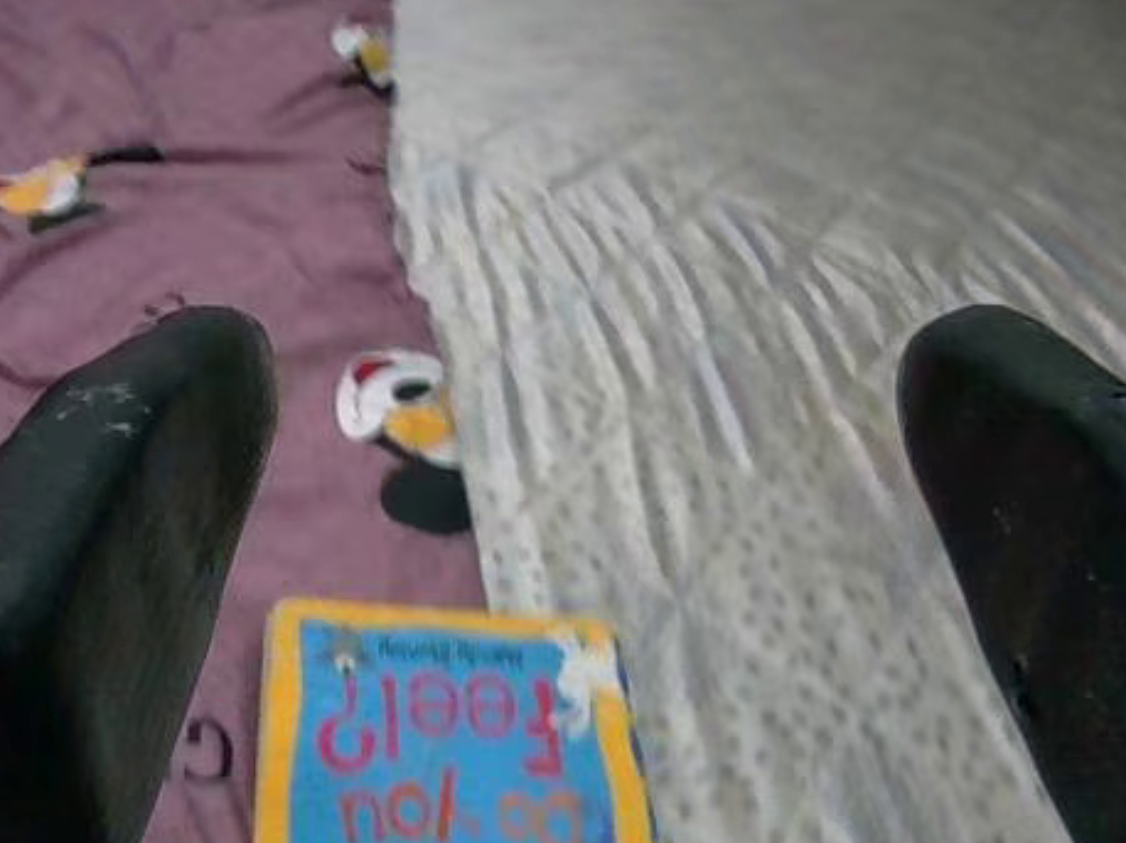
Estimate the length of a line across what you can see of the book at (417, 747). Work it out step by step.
Physical span ≈ 15.8 cm
Endpoints: (259, 747), (633, 747)
Span in pixels = 633 − 259 = 374 px
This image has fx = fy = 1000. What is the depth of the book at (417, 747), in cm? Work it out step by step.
Depth = focal length × physical span / span in pixels = 1000 × 15.8 / 374 = 42.2 cm
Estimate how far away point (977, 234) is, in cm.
83.0
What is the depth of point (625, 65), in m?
1.00
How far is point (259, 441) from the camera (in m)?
0.10
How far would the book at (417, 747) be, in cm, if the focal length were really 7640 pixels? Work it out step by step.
Depth = focal length × physical span / span in pixels = 7640 × 15.8 / 374 = 322.8 cm
